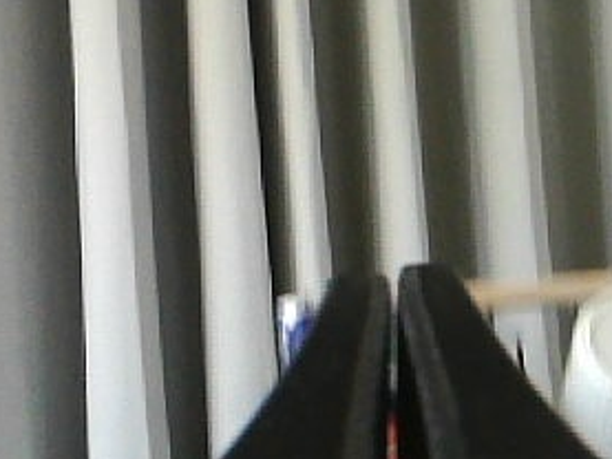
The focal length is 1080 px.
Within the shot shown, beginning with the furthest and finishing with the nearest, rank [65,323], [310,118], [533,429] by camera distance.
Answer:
1. [65,323]
2. [310,118]
3. [533,429]

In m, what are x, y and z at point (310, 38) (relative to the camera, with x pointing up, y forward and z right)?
(0.137, 0.774, 0.002)

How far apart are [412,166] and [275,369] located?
0.172 m

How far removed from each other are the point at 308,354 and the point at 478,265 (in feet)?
2.422

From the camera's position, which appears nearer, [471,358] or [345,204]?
[471,358]

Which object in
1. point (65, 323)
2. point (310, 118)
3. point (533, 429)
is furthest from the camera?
point (65, 323)

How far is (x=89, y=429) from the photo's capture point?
0.810 meters

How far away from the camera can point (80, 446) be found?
0.835 meters

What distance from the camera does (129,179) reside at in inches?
30.70

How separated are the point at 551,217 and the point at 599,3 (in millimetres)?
168

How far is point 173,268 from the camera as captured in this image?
0.815 metres

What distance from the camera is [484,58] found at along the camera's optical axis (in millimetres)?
796

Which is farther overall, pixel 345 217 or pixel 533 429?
pixel 345 217

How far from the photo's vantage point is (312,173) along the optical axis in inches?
30.32

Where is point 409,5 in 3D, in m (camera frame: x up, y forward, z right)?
(0.166, 0.791, 0.076)

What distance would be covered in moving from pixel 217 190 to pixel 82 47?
0.456 feet

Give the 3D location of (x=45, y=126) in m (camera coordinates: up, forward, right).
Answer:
(0.076, 0.814, -0.190)

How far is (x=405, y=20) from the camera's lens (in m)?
0.777

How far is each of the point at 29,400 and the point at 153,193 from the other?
0.545ft

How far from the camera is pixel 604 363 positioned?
0.573 metres

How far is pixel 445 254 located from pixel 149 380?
23.0cm

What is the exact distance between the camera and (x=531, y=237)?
79.6 cm
